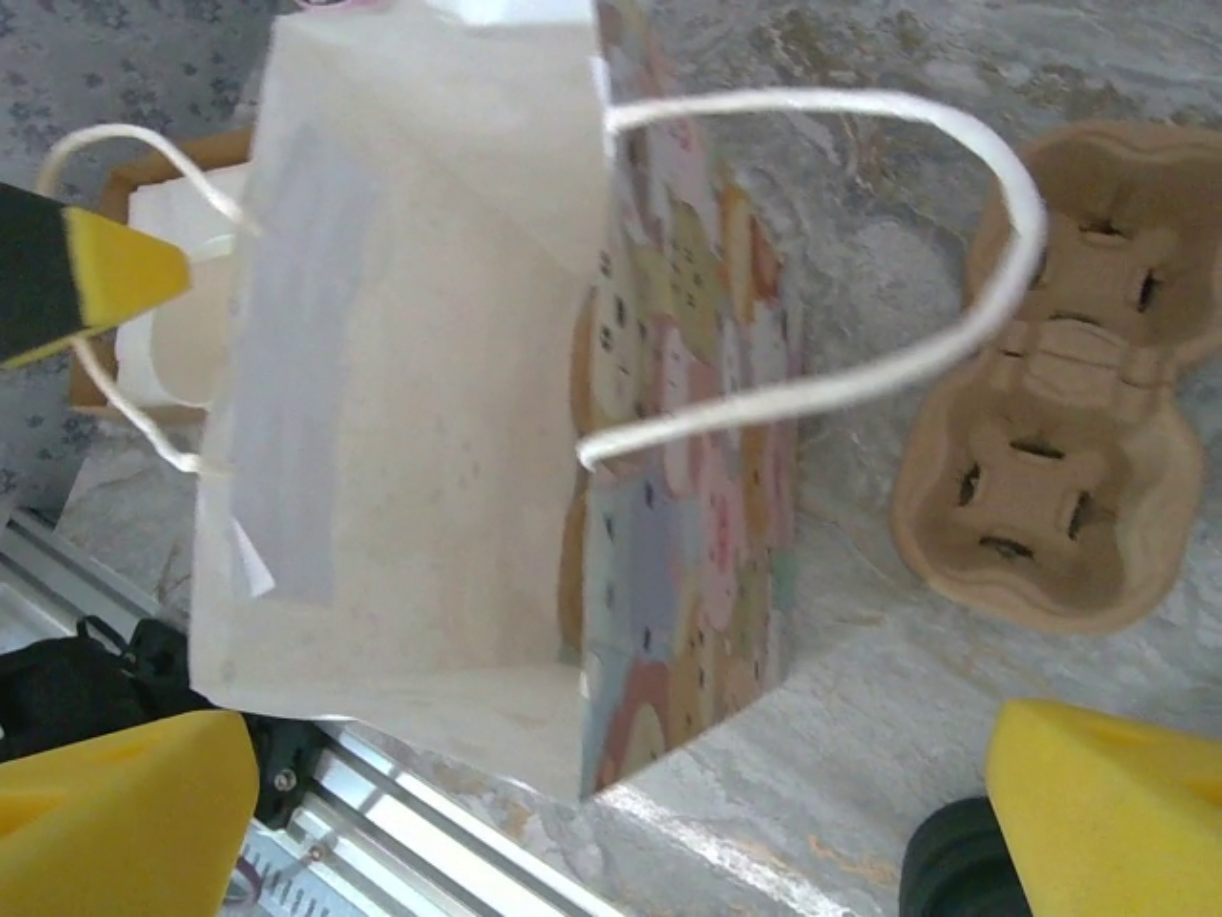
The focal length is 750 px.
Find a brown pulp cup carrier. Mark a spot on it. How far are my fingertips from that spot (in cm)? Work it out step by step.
Where the fingertips would meet: pixel (621, 741), depth ~ 9.3 cm
Brown pulp cup carrier: pixel (1045, 497), depth ~ 32.8 cm
Ahead = object depth - fingertip depth = 32.8 - 9.3 = 23.5 cm
Right of the fingertips ~ 19.1 cm
Down from the fingertips ~ -1.8 cm
Total distance = sqrt(ahead**2 + right**2 + down**2) = sqrt(23.5**2 + 19.1**2 + (-1.8)**2) = 30.3 cm
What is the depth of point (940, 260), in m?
0.407
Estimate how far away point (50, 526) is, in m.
0.660
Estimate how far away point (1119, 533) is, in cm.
29.4
